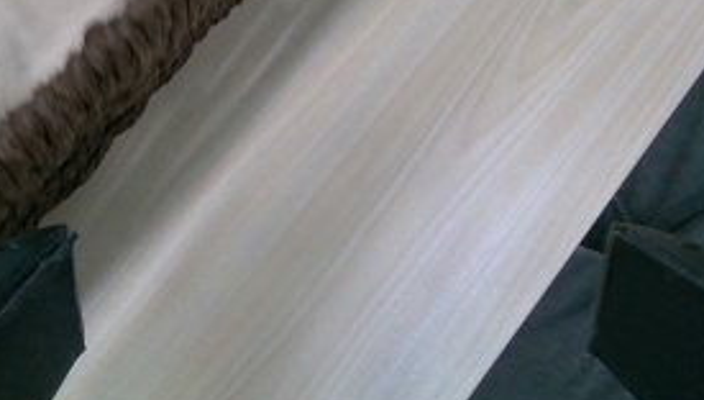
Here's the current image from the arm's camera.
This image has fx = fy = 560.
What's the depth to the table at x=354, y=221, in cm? ~22.8 cm
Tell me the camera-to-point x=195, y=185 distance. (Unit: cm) ~20.6 cm
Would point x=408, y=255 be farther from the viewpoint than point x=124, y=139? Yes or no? yes
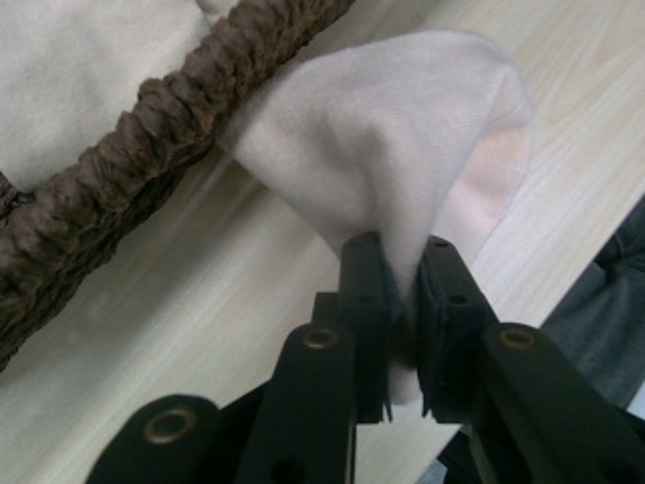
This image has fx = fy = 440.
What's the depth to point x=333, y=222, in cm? ~12.0 cm
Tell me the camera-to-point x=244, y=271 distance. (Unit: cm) ~19.0 cm
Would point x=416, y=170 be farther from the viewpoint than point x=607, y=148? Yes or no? no
